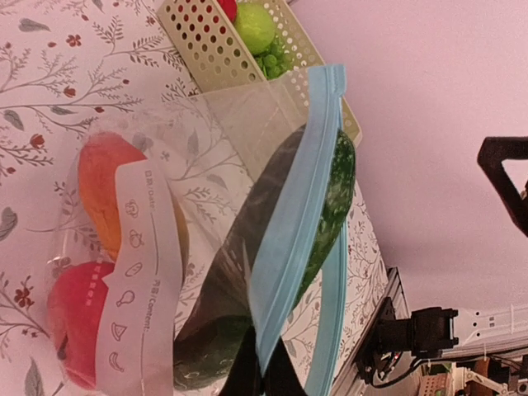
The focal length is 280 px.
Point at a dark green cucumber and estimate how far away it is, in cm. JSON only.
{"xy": [208, 341], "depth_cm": 10.6}
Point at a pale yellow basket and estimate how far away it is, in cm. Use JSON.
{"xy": [215, 54], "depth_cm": 26.4}
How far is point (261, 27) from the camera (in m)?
0.32
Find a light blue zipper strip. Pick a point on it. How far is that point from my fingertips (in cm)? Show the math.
Where the fingertips would meet: pixel (262, 336), depth ≈ 9.4 cm
Light blue zipper strip: pixel (283, 255), depth ≈ 8.0 cm
Forward = object depth − fingertip depth = 8.0 − 9.4 = -1.4 cm
Right of the fingertips ≈ 0.6 cm
Down from the fingertips ≈ -3.4 cm
Distance = √(forward² + right² + down²) = √((-1.4)² + 0.6² + (-3.4)²) = 3.7 cm
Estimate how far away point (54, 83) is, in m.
0.18
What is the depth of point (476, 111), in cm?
43.9
